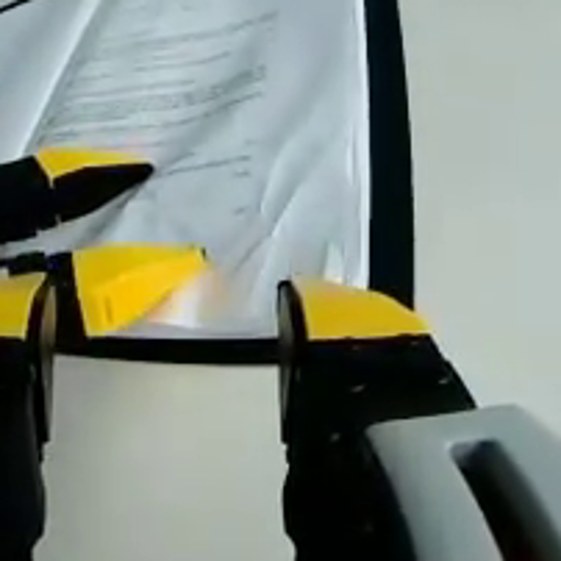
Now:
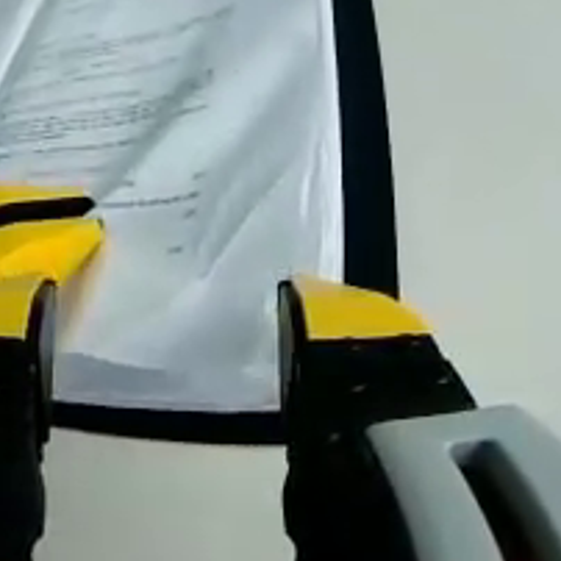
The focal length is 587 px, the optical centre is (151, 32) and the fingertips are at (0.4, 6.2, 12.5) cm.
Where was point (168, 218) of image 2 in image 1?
[227, 179]
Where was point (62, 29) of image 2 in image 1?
[122, 25]
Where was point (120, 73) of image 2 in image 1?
[177, 65]
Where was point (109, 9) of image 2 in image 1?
[164, 10]
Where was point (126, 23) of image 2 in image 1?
[181, 23]
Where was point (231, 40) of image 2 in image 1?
[278, 41]
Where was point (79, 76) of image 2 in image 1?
[139, 66]
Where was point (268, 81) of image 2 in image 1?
[310, 77]
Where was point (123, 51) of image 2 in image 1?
[179, 46]
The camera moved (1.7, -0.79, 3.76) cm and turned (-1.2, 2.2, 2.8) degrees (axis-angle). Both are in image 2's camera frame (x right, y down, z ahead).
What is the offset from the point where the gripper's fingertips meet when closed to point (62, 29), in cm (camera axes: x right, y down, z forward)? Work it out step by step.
Same point in image 1: (122, 25)
Lens distortion: small
With the camera's turn undone = (122, 25) rotated by (1.2, -2.2, -2.8) degrees = (99, 15)
Disparity in x = 99 − 62 = 37 px
Pixels from centre = 99 − 151 = -52 px
Depth = (focal length × move right − pixels from centre × move ahead) ÷ disparity = (587 × 1.7 − (-52) × 3.76) ÷ 37 = (997.9 − (-195.52)) ÷ 37 = 1193.42 ÷ 37 = 32.3 cm
Right of the camera = (x − centre x) × depth ÷ focal length = (62 − 151) × 32.3 ÷ 587 = -4.9 cm
Down from the camera = (y − centre y) × depth ÷ focal length = (29 − 32) × 32.3 ÷ 587 = -0.2 cm
From the fingertips = (right, down, depth) − fingertips = (-4.9, -0.2, 32.3) − (0.4, 6.2, 12.5) = (-5.3, -6.4, 19.8) cm
Would the fingertips close on that exact spot? no
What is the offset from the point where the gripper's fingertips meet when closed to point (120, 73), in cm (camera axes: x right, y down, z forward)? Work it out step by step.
Same point in image 1: (177, 65)
Lens distortion: small
With the camera's turn undone = (177, 65) rotated by (1.2, -2.2, -2.8) degrees = (156, 52)
Disparity in x = 156 − 120 = 36 px
Pixels from centre = 156 − 151 = 5 px
Depth = (focal length × move right − pixels from centre × move ahead) ÷ disparity = (587 × 1.7 − 5 × 3.76) ÷ 36 = (997.9 − 18.8) ÷ 36 = 979.1 ÷ 36 = 27.2 cm
Right of the camera = (x − centre x) × depth ÷ focal length = (120 − 151) × 27.2 ÷ 587 = -1.4 cm
Down from the camera = (y − centre y) × depth ÷ focal length = (73 − 32) × 27.2 ÷ 587 = 1.9 cm
From the fingertips = (right, down, depth) − fingertips = (-1.4, 1.9, 27.2) − (0.4, 6.2, 12.5) = (-1.8, -4.3, 14.7) cm
Would the fingertips close on that exact spot? no
